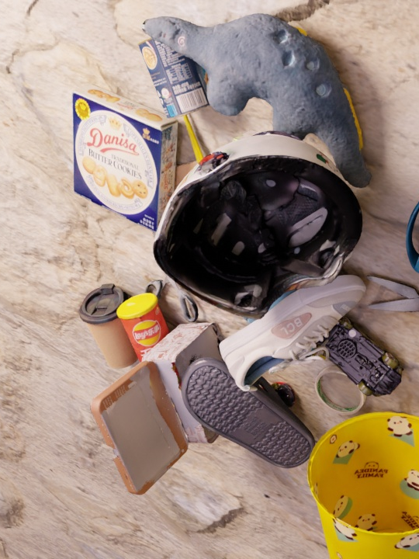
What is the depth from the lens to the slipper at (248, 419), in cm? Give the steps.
Edges: (183, 377), (313, 448)
Real size parallel to the image plane ≈ 24.4 cm
Size in pixels = sqrt((313 - 183)^2 + (448 - 377)^2) = 148 px
Focal length ≈ 710 px
Depth = focal length * real size / size in pixels = 710 * 24.4 / 148 = 117.1 cm
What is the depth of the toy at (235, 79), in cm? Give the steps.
Edges: (142, 24), (361, 145)
Real size parallel to the image plane ≈ 31.6 cm
Size in pixels = sqrt((361 - 142)^2 + (145 - 24)^2) = 250 px
Depth = focal length * real size / size in pixels = 710 * 31.6 / 250 = 89.7 cm
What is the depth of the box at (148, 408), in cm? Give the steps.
Edges: (95, 421), (219, 330)
Real size parallel to the image plane ≈ 25.1 cm
Size in pixels = sqrt((219 - 95)^2 + (421 - 330)^2) = 154 px
Depth = focal length * real size / size in pixels = 710 * 25.1 / 154 = 115.7 cm
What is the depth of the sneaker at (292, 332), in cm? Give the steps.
Edges: (228, 371), (365, 284)
Real size parallel to the image plane ≈ 23.4 cm
Size in pixels = sqrt((365 - 228)^2 + (371 - 284)^2) = 162 px
Depth = focal length * real size / size in pixels = 710 * 23.4 / 162 = 102.6 cm
